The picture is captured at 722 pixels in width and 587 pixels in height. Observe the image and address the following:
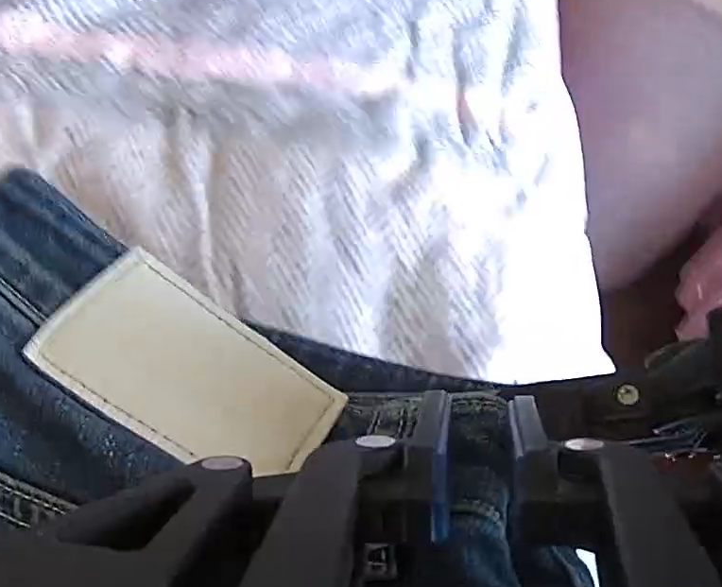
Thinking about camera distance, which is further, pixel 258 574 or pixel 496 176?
pixel 496 176

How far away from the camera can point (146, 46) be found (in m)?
0.347

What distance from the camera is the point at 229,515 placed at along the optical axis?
8.6 cm

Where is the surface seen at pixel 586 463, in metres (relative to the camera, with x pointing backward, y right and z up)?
(-0.100, 0.033, -0.026)

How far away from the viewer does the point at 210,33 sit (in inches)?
13.96

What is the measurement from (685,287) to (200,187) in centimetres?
88.8

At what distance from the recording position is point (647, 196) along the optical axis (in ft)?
2.856

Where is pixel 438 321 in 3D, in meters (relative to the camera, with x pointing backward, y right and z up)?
(-0.301, 0.033, -0.012)

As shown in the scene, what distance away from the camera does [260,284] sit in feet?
0.961

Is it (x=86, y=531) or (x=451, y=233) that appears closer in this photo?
(x=86, y=531)

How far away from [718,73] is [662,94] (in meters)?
0.072

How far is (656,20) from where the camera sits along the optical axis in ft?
2.128

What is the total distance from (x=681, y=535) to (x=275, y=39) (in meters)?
0.338

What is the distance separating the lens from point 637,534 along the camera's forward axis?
7.4cm

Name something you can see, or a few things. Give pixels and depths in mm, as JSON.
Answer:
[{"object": "herringbone-weave blanket", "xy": [267, 94], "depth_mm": 348}]

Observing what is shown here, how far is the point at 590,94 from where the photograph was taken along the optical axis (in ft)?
2.541

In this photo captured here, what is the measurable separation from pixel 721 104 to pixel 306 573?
79.4 centimetres
